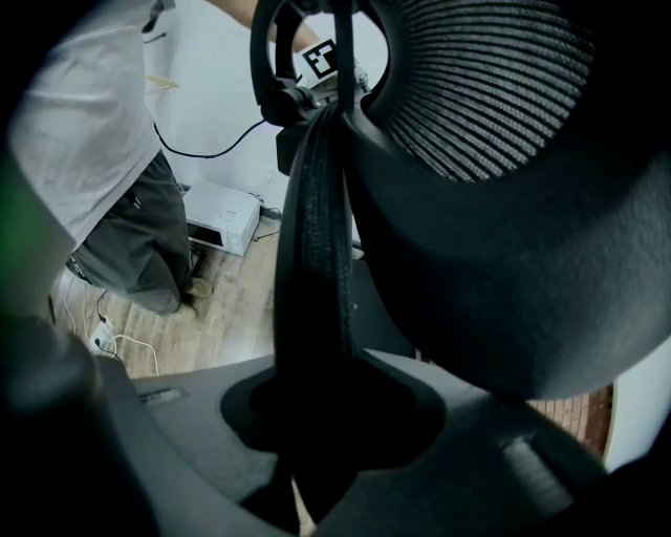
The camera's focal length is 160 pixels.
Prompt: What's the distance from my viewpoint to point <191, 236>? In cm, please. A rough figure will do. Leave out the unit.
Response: 82

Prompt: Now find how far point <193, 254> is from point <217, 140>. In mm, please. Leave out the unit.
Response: 727

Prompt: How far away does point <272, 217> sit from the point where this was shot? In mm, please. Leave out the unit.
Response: 1183

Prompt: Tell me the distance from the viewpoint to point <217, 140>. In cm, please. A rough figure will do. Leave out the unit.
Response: 63

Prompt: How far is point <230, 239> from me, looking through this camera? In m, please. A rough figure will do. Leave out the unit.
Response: 0.82

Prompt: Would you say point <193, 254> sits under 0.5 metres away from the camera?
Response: No.

